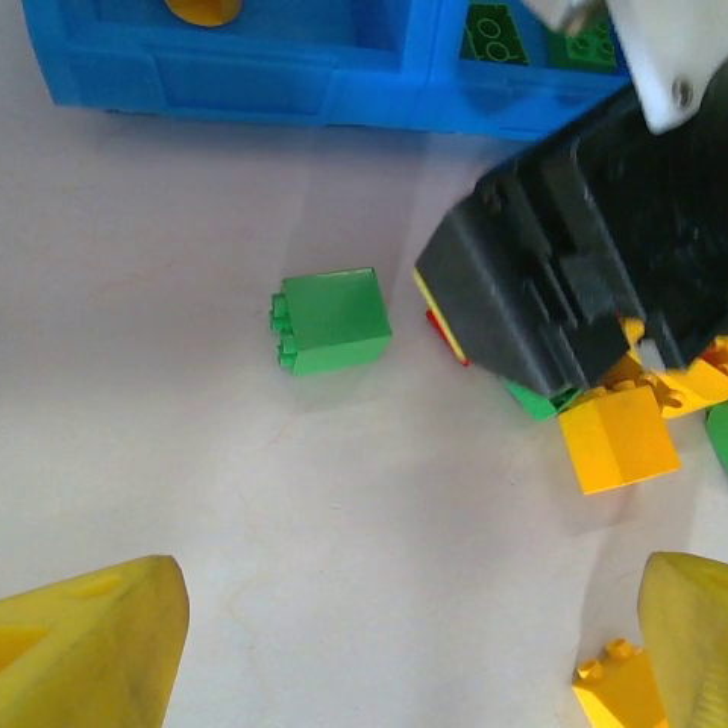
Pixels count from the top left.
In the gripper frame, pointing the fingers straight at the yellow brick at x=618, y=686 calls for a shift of 8.2 cm to the right and 14.3 cm down.
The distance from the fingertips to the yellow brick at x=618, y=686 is 18.6 cm.
